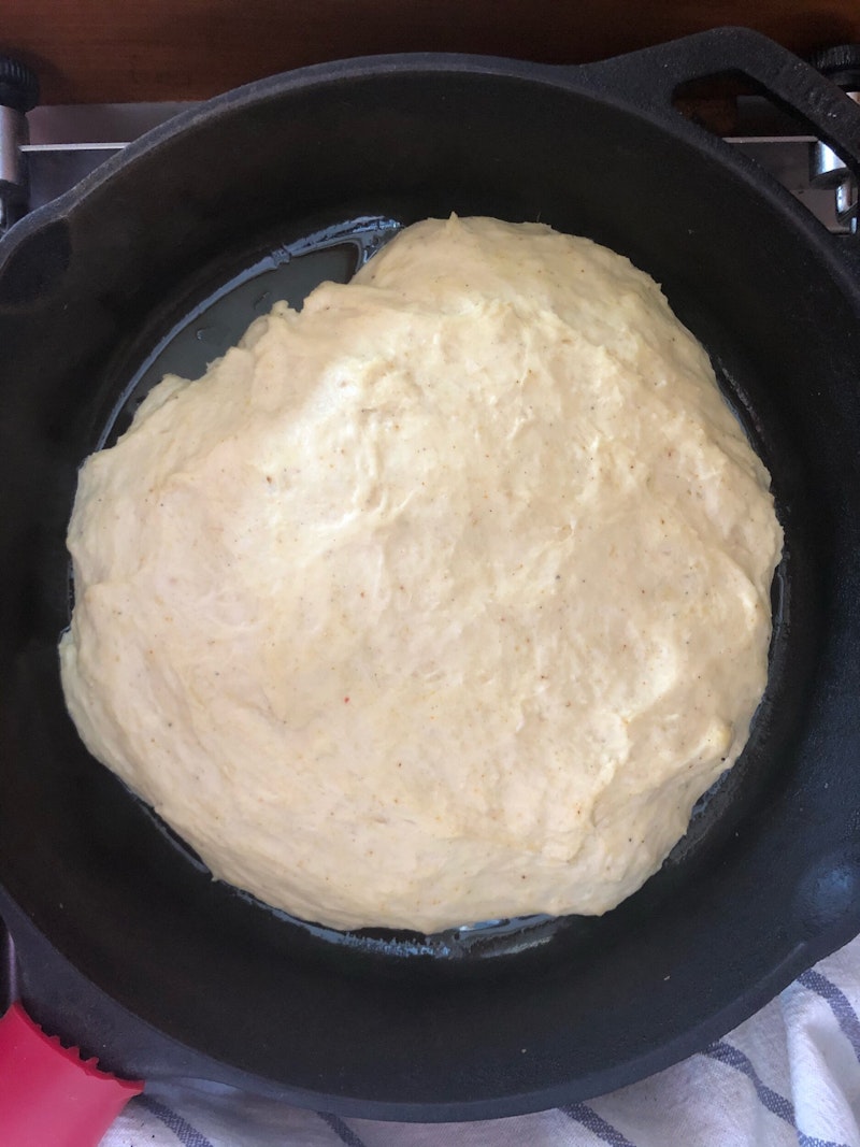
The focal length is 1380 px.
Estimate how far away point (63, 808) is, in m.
0.474
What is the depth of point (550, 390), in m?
0.430
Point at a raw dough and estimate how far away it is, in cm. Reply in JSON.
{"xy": [433, 585], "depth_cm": 42.5}
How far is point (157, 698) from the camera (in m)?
0.439
